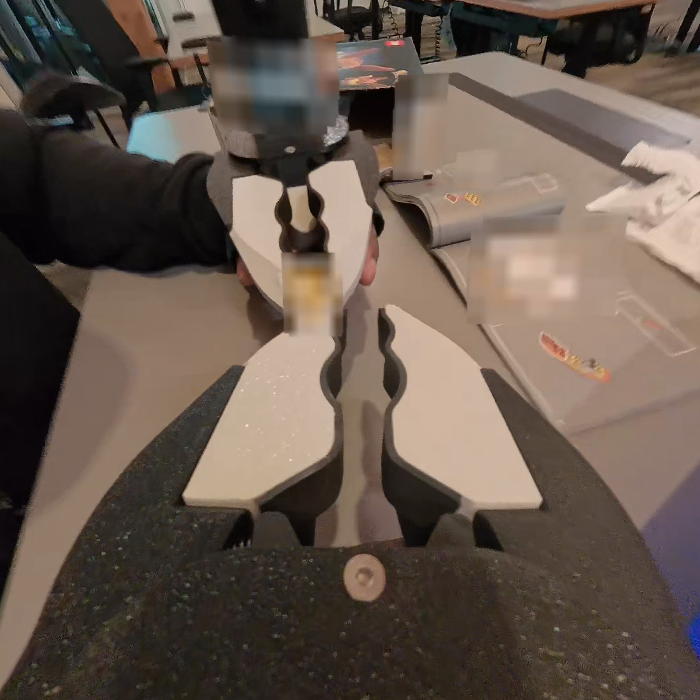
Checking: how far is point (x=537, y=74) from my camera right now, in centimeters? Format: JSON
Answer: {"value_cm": 60.9}
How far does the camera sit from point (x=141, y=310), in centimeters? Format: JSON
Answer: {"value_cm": 31.0}
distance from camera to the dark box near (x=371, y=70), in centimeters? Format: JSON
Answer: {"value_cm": 44.8}
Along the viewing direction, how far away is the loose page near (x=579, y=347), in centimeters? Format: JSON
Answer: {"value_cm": 23.5}
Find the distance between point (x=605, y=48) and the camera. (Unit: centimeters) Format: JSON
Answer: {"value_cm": 202.6}
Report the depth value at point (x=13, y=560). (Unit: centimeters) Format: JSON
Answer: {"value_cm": 19.9}
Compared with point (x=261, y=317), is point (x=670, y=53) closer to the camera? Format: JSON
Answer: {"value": false}
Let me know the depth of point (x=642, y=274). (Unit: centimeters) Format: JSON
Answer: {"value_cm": 27.3}
